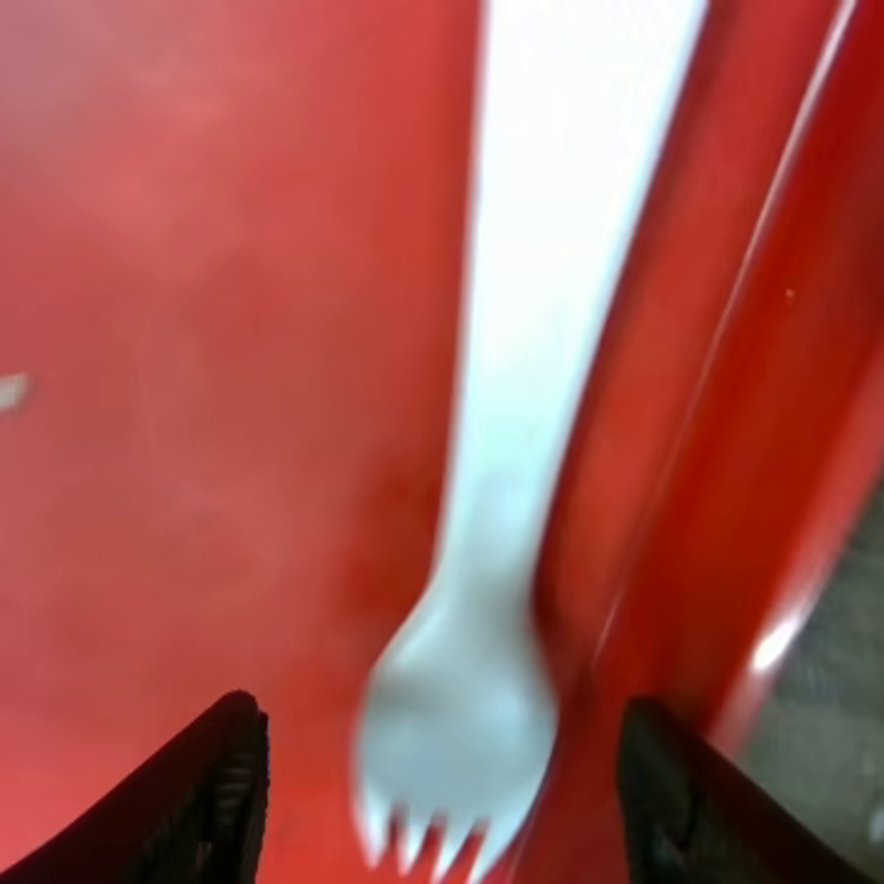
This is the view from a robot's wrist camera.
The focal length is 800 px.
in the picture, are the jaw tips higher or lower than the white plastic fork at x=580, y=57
The jaw tips are lower in the picture.

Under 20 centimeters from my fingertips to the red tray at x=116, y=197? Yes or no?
yes

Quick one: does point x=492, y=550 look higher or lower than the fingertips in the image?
In the image, point x=492, y=550 appears higher than the fingertips.

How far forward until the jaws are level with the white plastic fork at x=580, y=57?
To be level with the white plastic fork at x=580, y=57, the gripper must still advance 0.6 inches.

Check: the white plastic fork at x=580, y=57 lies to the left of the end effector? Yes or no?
no

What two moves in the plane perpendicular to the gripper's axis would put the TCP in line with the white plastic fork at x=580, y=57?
The in-plane displacement from the gripper axis to the white plastic fork at x=580, y=57 amounts to 0.6 inches to the right and 2.9 inches up.

